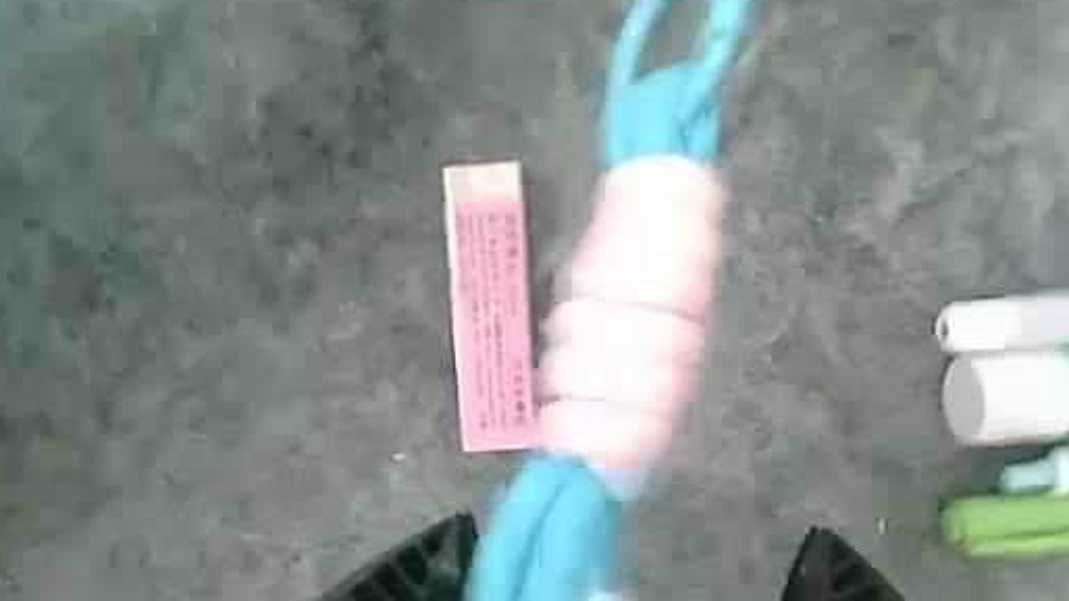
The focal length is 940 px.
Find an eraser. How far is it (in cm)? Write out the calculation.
Pixel: (491, 308)
Edge pixels: (482, 162), (498, 449)
Size in pixels = sqrt((498 - 482)^2 + (449 - 162)^2) = 287 px
Actual size: about 5.9 cm
Distance = focal length * actual size / size in pixels = 940 * 5.9 / 287 = 19.3 cm
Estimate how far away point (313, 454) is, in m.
0.209
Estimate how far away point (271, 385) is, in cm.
20.6
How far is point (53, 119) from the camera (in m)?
0.194
